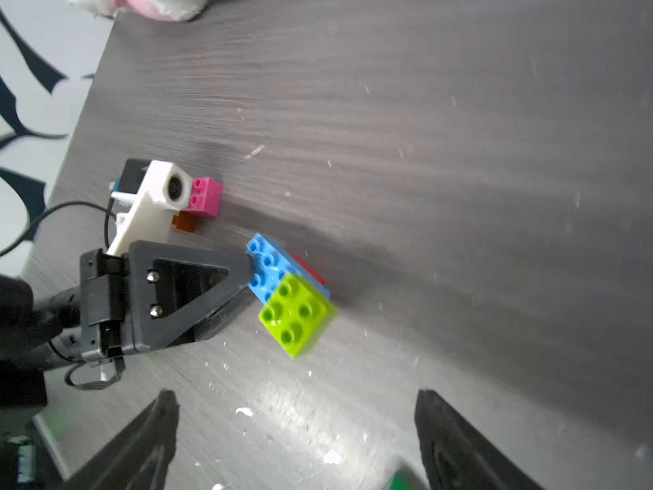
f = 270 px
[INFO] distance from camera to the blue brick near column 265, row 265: 17.7 centimeters
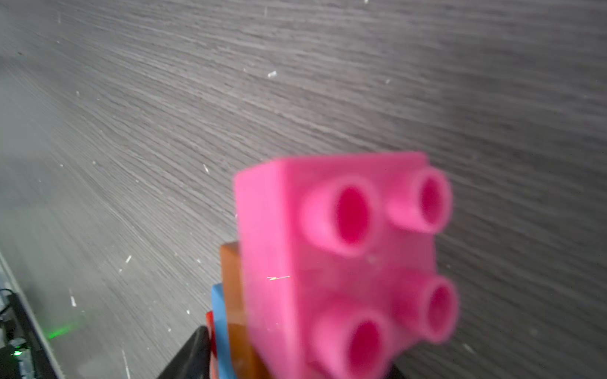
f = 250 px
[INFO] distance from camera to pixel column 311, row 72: 9.5 centimeters
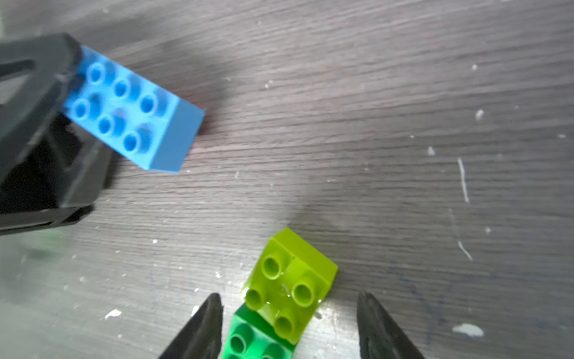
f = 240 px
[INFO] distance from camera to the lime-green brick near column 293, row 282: 10.1 centimeters
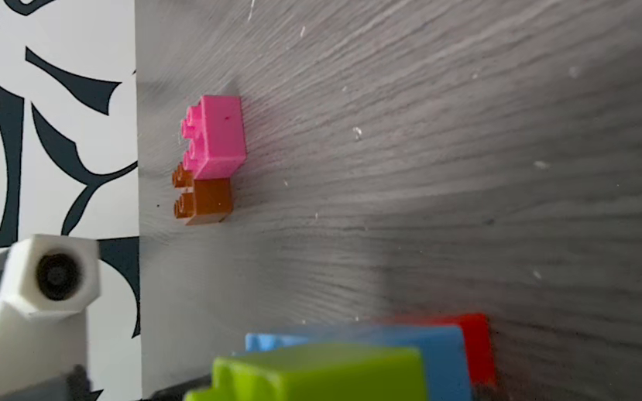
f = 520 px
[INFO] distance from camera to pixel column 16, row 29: 63.4 centimeters
